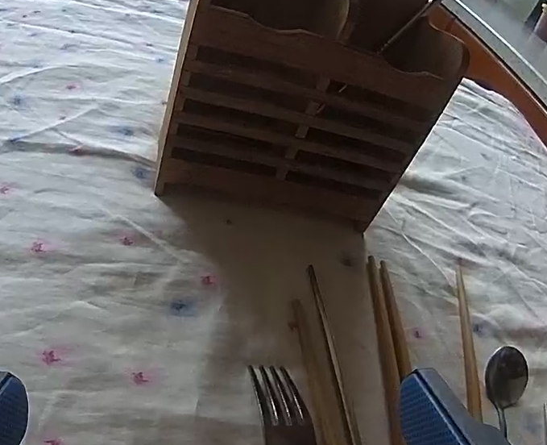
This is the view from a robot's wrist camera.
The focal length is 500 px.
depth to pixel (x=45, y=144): 276 millimetres
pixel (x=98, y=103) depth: 324 millimetres
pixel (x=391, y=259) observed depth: 315 millimetres
